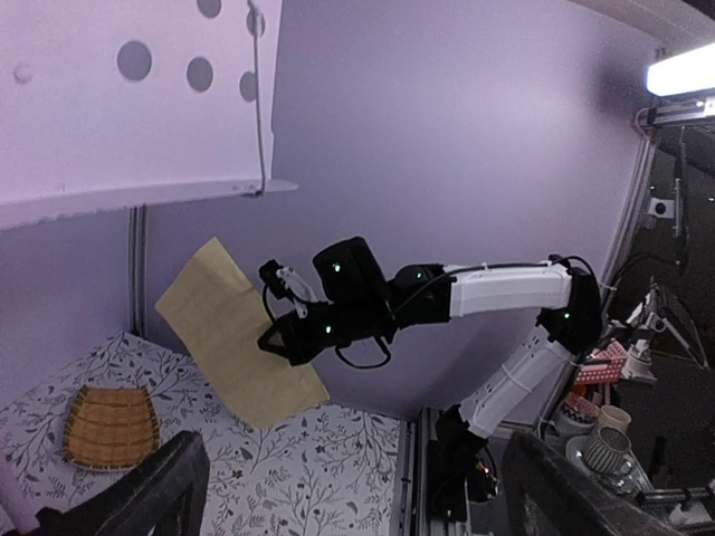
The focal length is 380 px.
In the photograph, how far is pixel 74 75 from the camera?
4.37 inches

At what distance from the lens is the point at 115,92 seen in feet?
0.433

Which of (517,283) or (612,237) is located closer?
(517,283)

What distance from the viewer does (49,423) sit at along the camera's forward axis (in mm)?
478

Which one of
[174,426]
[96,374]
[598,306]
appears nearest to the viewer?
[598,306]

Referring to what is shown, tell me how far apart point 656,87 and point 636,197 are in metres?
0.249

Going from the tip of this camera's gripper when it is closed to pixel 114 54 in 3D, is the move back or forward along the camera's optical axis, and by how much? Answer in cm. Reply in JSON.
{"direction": "forward", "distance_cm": 3.2}

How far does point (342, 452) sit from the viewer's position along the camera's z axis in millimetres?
636

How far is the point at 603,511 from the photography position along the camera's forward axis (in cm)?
5.1

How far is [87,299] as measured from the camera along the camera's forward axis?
0.679 m

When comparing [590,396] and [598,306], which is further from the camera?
[590,396]

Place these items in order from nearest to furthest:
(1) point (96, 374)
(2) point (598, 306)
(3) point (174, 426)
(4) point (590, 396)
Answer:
(2) point (598, 306) < (3) point (174, 426) < (1) point (96, 374) < (4) point (590, 396)

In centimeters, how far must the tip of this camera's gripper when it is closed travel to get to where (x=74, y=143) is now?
15.4

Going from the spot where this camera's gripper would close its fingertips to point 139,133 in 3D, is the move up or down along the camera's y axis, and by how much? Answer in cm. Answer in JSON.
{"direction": "up", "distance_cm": 11.2}

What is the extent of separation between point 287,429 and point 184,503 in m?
0.643

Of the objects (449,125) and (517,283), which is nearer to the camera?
(517,283)

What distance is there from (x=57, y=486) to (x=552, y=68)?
3.619 ft

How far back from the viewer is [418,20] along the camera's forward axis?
0.612m

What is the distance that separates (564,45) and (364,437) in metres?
0.858

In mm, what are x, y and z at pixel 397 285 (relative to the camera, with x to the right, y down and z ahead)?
(53, 27, 472)

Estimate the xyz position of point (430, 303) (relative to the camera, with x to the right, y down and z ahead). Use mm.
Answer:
(92, 48, 451)

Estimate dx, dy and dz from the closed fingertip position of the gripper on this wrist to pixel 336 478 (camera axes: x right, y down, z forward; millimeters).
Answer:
(-30, 311, 480)

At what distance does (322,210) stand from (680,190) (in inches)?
27.74

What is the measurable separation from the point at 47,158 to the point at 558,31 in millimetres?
799

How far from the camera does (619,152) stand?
0.609 meters

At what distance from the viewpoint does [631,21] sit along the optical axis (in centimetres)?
52.1

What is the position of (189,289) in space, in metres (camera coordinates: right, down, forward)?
(-0.245, 0.039, 0.530)
